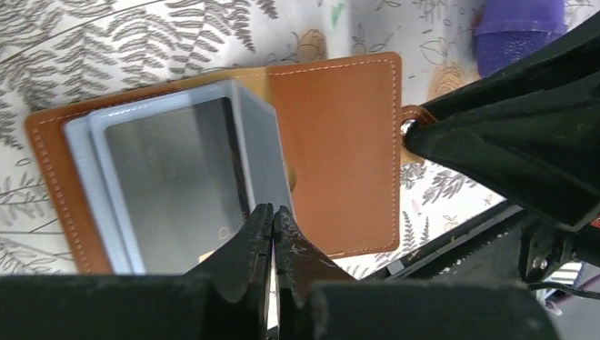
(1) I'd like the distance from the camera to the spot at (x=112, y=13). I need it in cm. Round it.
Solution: Somewhere near 14 centimetres.
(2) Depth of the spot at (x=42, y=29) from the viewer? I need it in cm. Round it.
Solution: Roughly 13 centimetres from the viewpoint.
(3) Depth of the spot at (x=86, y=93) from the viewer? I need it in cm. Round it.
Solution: Around 15 centimetres.
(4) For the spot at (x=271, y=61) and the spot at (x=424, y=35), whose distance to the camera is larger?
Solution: That's the spot at (x=424, y=35).
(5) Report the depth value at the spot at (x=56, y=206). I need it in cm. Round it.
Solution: The spot at (x=56, y=206) sits about 14 centimetres away.
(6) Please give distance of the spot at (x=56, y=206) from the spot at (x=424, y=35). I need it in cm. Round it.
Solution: Best guess: 22 centimetres.
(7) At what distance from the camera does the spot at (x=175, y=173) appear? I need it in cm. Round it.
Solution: I'd say 16 centimetres.
